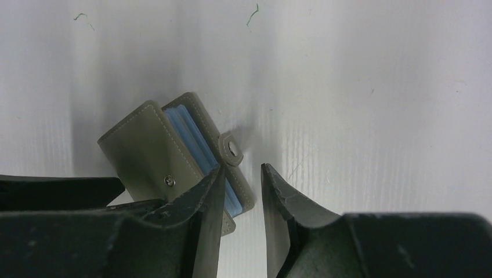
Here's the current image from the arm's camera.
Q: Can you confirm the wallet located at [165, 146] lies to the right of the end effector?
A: No.
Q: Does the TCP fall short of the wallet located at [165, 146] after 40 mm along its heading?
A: No.
